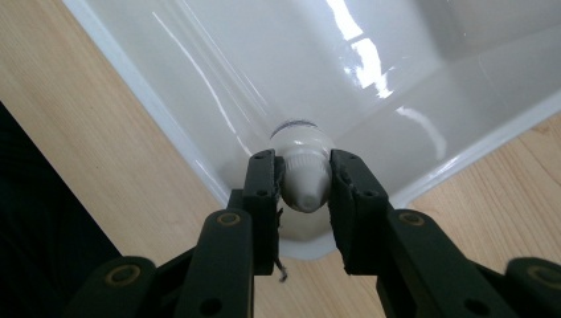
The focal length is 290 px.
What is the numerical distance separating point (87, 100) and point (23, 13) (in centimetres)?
7.7

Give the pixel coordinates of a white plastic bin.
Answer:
(166, 113)

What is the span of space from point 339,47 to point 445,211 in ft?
0.500

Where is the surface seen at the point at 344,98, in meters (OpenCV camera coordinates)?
(0.048, -0.045, 0.216)

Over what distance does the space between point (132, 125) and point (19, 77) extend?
0.100 m

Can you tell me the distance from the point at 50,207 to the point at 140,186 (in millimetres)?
187

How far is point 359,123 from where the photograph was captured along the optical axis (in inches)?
8.58

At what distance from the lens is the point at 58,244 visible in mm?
344

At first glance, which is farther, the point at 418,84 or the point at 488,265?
the point at 488,265

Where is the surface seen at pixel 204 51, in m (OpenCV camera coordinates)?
(-0.057, -0.081, 0.216)

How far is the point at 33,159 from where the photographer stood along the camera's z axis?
0.347 meters

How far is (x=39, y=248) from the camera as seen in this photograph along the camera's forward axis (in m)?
0.335

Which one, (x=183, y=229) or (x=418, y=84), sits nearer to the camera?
(x=418, y=84)

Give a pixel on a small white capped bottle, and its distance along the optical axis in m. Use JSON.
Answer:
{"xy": [302, 178], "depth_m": 0.096}

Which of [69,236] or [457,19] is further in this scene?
[69,236]

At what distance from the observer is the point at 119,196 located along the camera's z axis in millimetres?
247

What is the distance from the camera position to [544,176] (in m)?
0.216

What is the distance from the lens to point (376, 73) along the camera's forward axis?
0.210 meters

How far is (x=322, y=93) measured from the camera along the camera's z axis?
216mm
